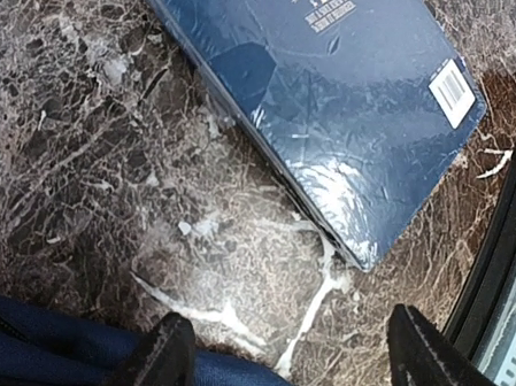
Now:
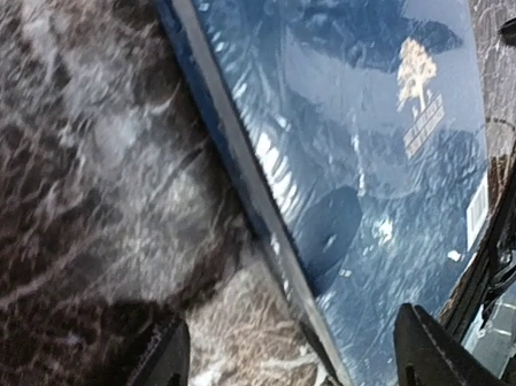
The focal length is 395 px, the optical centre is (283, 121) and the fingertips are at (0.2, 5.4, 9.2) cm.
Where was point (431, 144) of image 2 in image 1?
[344, 25]
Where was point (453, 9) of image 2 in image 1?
out of view
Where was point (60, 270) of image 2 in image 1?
[94, 141]
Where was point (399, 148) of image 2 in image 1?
[302, 24]
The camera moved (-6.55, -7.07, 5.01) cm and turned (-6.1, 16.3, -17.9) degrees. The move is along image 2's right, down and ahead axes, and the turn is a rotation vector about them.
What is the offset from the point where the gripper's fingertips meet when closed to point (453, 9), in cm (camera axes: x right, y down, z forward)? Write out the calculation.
Match in image 1: out of view, so can't triangulate
Depth: about 15.8 cm
Right of the camera: about 7.5 cm
Down from the camera: about -4.9 cm
From the fingertips = (right, down, depth) - fingertips = (7.5, -4.9, 15.8) - (0.2, 5.4, 9.2) = (7.3, -10.3, 6.6) cm
Between the fingers? no
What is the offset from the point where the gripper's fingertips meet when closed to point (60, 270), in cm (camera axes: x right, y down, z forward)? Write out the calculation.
Match in image 1: (94, 141)
Lens distortion: too large to triangulate
Depth: about 7.4 cm
Right of the camera: about -5.0 cm
Down from the camera: about 3.3 cm
From the fingertips = (right, down, depth) - fingertips = (-5.0, 3.3, 7.4) - (0.2, 5.4, 9.2) = (-5.2, -2.1, -1.8) cm
Between the fingers? no
